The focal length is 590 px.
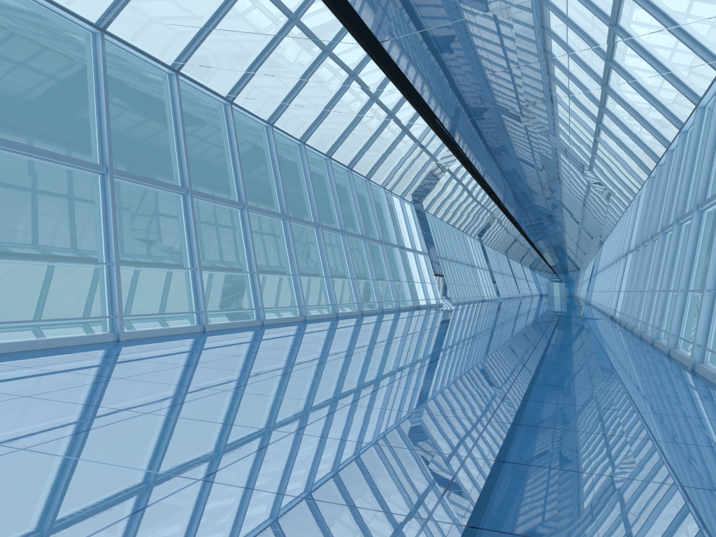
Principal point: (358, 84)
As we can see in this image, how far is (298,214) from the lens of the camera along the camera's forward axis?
3569 centimetres

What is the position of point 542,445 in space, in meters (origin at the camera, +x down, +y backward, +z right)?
(2.09, -3.42, 1.07)

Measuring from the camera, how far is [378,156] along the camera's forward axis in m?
15.7

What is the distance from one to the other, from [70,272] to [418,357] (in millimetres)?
43950

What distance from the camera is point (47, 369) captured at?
5210mm

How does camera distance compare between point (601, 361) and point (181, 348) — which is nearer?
point (181, 348)

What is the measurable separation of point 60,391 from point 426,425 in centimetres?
264

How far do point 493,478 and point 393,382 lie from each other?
272cm

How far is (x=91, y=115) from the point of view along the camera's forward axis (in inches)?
1911

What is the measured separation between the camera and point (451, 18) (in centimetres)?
672

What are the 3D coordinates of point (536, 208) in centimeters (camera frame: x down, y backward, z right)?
(462, -2204, 665)

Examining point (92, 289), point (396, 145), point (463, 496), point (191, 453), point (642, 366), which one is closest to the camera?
point (463, 496)

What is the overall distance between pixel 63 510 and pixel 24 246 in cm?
5148

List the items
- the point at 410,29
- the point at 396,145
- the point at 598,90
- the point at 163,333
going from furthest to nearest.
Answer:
1. the point at 396,145
2. the point at 598,90
3. the point at 163,333
4. the point at 410,29

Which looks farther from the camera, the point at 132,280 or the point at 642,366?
the point at 132,280

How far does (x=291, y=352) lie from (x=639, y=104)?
778 cm

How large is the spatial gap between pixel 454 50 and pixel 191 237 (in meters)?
5.61

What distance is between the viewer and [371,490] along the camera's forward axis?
2547 mm

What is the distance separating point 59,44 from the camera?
51790mm

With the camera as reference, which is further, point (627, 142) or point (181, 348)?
point (627, 142)

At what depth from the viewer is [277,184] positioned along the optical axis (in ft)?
46.7

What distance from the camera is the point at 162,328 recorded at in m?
8.49

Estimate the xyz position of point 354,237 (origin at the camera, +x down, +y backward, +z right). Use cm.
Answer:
(479, -1848, -10)
